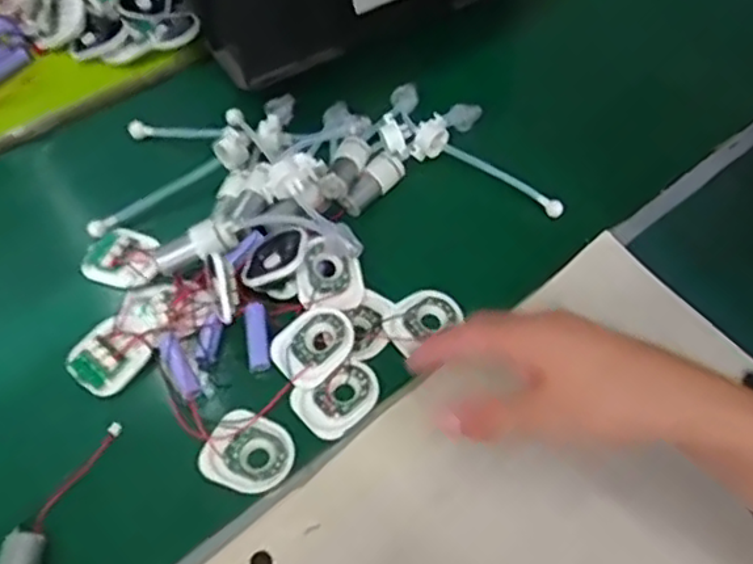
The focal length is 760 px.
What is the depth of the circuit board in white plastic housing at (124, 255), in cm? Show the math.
Edges: (80, 269), (157, 269)
Real size ≈ 6.0 cm
Size in pixels = 157 - 80 = 77 px
Distance from the camera = focal length × real size / size in pixels = 760 × 6.0 / 77 = 59.2 cm
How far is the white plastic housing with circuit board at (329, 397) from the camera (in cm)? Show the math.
Edges: (295, 415), (377, 376)
Real size ≈ 6.2 cm
Size in pixels = √((377 - 295)² + (415 - 376)²) = 91 px
Distance from the camera = focal length × real size / size in pixels = 760 × 6.2 / 91 = 51.8 cm
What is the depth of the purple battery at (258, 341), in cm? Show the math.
Edges: (253, 301), (261, 372)
Real size ≈ 5.2 cm
Size in pixels = √((261 - 253)² + (372 - 301)²) = 71 px
Distance from the camera = focal length × real size / size in pixels = 760 × 5.2 / 71 = 55.7 cm
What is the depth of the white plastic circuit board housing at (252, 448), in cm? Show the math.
Edges: (209, 437), (291, 472)
Real size ≈ 5.8 cm
Size in pixels = √((291 - 209)² + (472 - 437)²) = 89 px
Distance from the camera = focal length × real size / size in pixels = 760 × 5.8 / 89 = 49.5 cm
